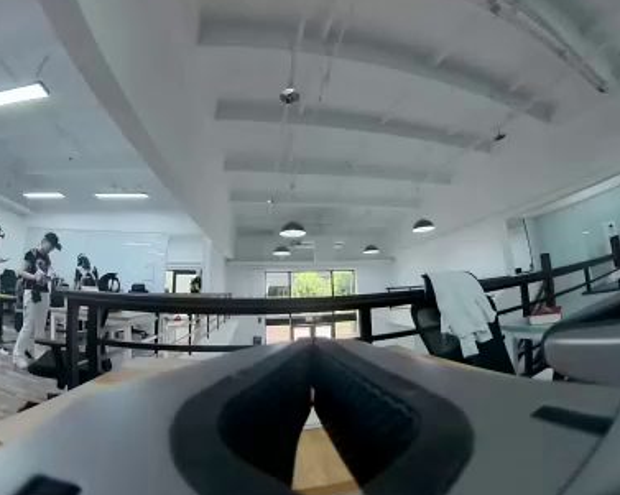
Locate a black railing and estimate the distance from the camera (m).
(x=275, y=308), 1.17 m
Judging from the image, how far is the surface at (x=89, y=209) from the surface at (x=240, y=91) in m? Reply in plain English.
The vector from the surface at (x=89, y=209) to the surface at (x=240, y=91) has a length of 4.64 m.
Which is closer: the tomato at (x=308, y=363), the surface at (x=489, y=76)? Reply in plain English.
I'd need a view that shows the tomato, and this one doesn't.
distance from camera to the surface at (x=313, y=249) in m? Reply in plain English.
The distance between the camera and the surface at (x=313, y=249) comes out to 6.22 m.
